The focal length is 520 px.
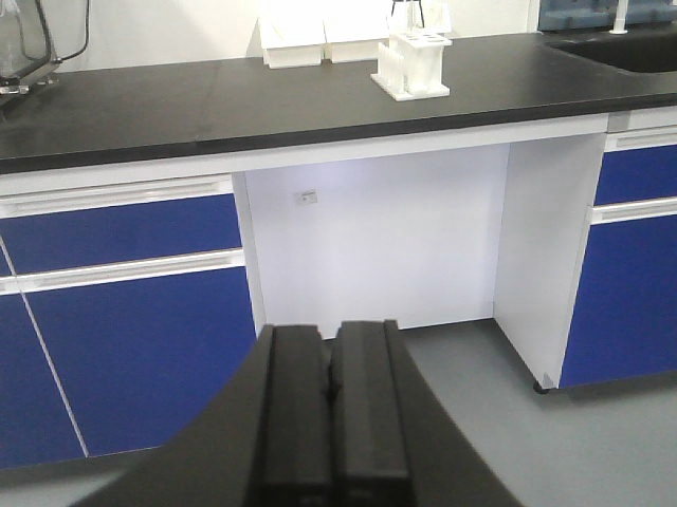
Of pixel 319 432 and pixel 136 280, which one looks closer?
pixel 319 432

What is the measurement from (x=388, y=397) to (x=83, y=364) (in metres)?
1.064

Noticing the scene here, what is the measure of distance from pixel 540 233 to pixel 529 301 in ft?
0.639

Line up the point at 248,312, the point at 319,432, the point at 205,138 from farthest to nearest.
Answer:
the point at 248,312 → the point at 205,138 → the point at 319,432

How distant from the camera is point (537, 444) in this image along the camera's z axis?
3.856 feet

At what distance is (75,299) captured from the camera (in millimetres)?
946

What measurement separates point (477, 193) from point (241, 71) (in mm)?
679

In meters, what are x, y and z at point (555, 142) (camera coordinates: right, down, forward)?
(0.474, -0.186, 1.088)

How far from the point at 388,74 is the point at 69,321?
0.775 m

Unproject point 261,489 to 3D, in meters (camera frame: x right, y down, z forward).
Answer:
(-0.009, 0.035, 0.070)

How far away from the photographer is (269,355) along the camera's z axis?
101mm

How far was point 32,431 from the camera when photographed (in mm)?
1067

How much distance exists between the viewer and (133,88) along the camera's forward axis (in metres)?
1.205

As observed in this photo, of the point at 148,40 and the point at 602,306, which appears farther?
the point at 148,40

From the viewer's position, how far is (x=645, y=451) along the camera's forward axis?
113.6 cm

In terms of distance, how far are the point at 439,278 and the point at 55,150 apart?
1.014 m

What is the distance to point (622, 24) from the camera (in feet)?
4.640

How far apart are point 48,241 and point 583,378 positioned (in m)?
1.152

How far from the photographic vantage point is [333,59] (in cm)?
131.7

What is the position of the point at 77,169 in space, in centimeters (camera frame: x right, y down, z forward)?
(-39.5, -9.9, 83.3)

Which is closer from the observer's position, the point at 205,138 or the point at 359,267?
the point at 205,138

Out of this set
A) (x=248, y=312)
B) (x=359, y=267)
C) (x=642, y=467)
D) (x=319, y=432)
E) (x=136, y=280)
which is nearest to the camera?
(x=319, y=432)

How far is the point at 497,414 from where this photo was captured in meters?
1.260
